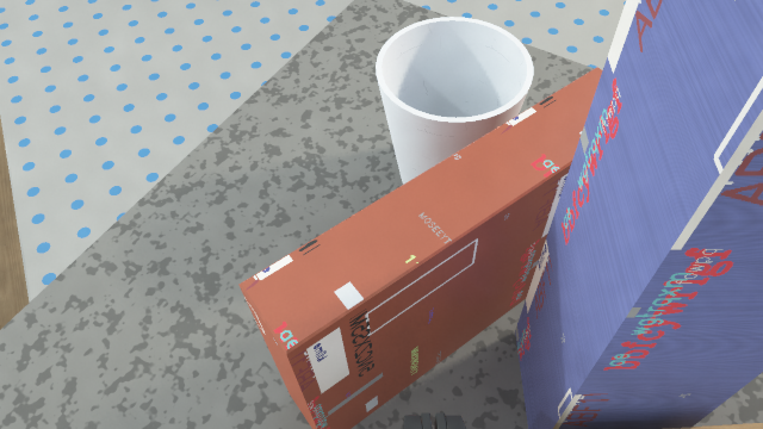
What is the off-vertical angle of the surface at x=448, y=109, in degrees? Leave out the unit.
8

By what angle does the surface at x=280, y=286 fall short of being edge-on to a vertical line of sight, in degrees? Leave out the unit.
90

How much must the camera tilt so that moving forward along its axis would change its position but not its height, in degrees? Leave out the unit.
54

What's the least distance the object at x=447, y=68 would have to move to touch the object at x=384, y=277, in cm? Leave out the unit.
2.2

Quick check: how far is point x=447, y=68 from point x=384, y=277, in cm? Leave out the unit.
17.9

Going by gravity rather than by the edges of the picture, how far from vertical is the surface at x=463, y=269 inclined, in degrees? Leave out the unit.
0

